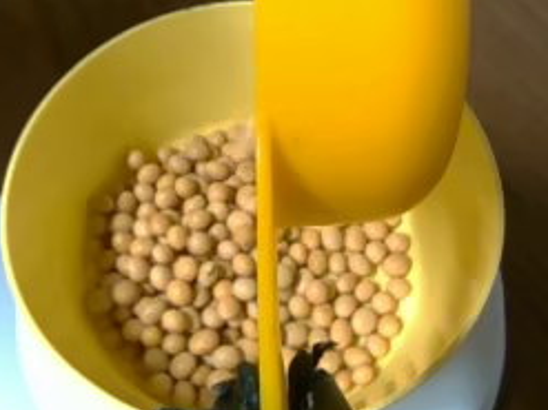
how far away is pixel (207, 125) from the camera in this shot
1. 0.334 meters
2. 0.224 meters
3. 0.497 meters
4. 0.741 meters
2
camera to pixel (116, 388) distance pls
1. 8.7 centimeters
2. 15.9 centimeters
2
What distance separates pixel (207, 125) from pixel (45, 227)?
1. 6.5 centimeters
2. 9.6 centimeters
1
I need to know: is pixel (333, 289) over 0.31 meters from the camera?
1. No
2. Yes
1
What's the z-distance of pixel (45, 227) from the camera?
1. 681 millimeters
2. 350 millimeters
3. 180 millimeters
3
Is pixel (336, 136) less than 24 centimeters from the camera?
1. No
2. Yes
2
